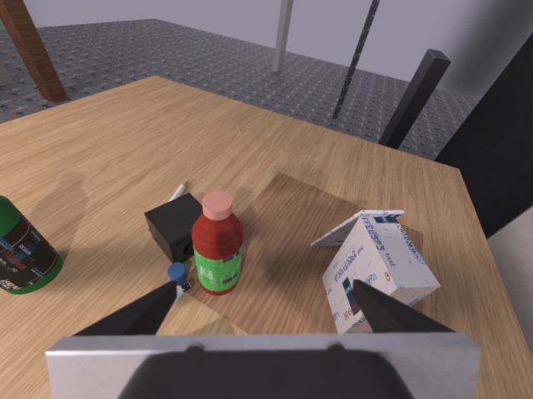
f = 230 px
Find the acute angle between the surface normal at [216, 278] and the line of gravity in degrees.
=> Around 90 deg.
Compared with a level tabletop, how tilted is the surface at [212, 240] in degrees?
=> Around 63 deg.
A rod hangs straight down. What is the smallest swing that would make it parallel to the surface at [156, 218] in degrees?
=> Around 90 deg.
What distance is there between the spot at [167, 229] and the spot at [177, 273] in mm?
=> Around 63 mm.
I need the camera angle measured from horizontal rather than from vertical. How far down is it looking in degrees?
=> Around 44 deg.
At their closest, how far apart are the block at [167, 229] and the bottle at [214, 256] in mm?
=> Around 25 mm.
